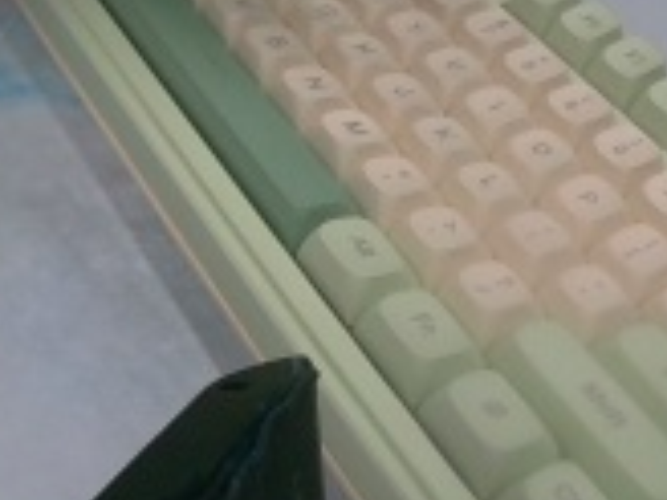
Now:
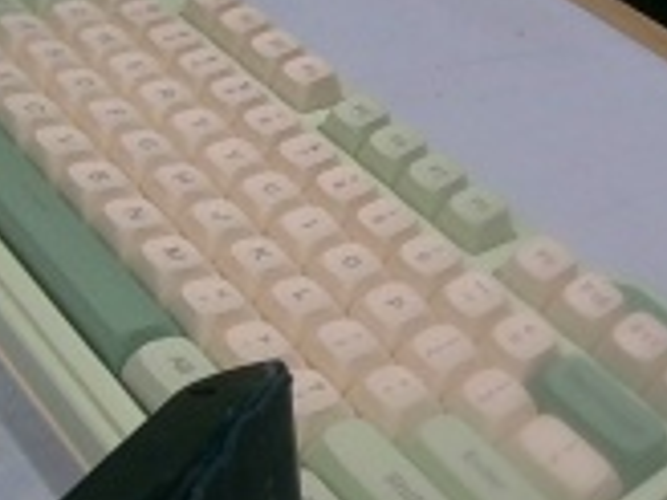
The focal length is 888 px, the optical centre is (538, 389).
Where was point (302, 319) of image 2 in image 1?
[489, 207]
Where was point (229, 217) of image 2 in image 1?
[411, 93]
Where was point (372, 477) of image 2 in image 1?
[566, 386]
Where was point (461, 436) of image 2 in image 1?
[663, 350]
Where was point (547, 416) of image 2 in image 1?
out of view
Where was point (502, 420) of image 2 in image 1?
out of view
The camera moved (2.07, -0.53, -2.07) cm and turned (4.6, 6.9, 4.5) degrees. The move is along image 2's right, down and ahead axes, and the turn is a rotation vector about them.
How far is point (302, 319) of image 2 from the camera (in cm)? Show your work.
Match in image 1: (489, 207)
Lens distortion: small
With the camera's turn undone = (489, 207) rotated by (-4.6, -6.9, -4.5) degrees = (370, 287)
Disparity in x = 370 − 302 = 68 px
Pixels from centre = 370 − 538 = -168 px
Depth = (focal length × move right − pixels from centre × move ahead) / disparity = (888 × 2.07 − (-168) × (-2.07)) / 68 = (1838.16 − 347.76) / 68 = 1490.4 / 68 = 21.9 cm
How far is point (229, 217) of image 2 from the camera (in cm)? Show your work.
Match in image 1: (411, 93)
Lens distortion: small
With the camera's turn undone = (411, 93) rotated by (-4.6, -6.9, -4.5) degrees = (283, 179)
Disparity in x = 283 − 229 = 54 px
Pixels from centre = 283 − 538 = -255 px
Depth = (focal length × move right − pixels from centre × move ahead) / disparity = (888 × 2.07 − (-255) × (-2.07)) / 54 = (1838.16 − 527.85) / 54 = 1310.31 / 54 = 24.3 cm
